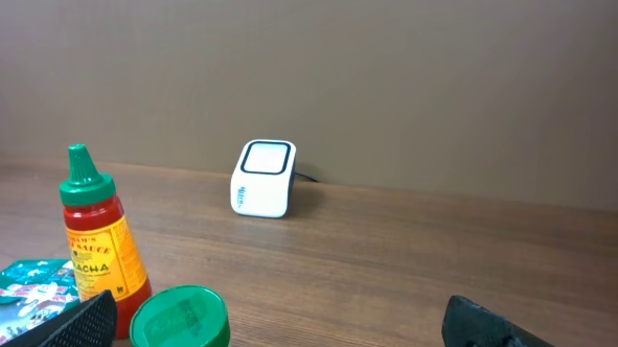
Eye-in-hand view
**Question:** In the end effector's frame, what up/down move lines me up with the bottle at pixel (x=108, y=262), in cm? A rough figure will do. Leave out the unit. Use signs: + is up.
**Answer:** -10

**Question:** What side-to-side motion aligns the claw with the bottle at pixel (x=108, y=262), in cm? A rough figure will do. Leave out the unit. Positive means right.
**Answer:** -14

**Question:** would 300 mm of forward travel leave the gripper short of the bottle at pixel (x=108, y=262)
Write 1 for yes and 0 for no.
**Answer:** 0

